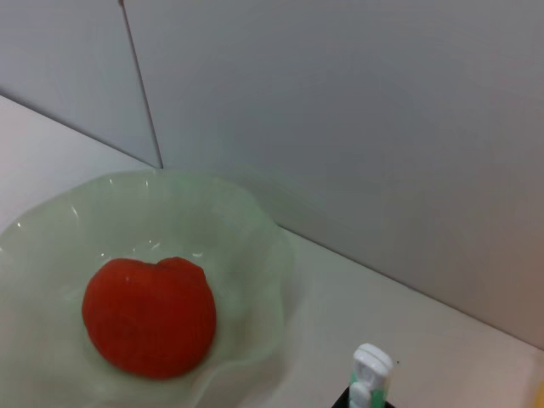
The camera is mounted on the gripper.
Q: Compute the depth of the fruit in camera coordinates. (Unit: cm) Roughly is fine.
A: 32 centimeters.
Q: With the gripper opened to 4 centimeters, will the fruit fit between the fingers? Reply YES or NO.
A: NO.
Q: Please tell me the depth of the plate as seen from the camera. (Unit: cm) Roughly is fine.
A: 38 centimeters.
